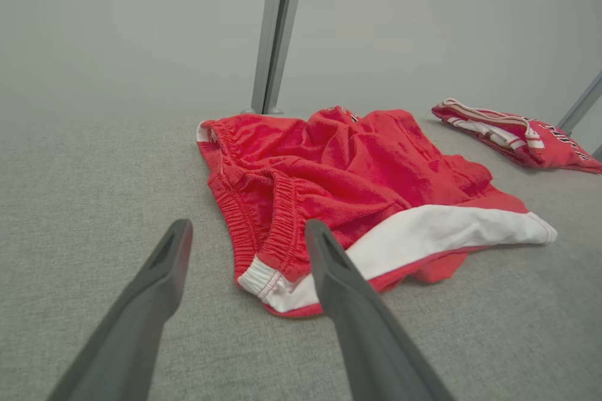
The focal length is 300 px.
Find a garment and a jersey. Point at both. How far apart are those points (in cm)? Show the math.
Garment: pixel (355, 186), depth ~ 20.7 cm
Jersey: pixel (517, 136), depth ~ 38.1 cm
Offset in the image plane ~ 28.8 cm
Depth offset = 38.1 - 20.7 = 17.4 cm
Distance = sqrt(offset in the image plane**2 + depth offset**2) = sqrt(28.8**2 + 17.4**2) = 33.6 cm
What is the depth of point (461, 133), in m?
0.442
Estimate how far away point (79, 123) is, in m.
0.337
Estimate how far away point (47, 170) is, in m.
0.252
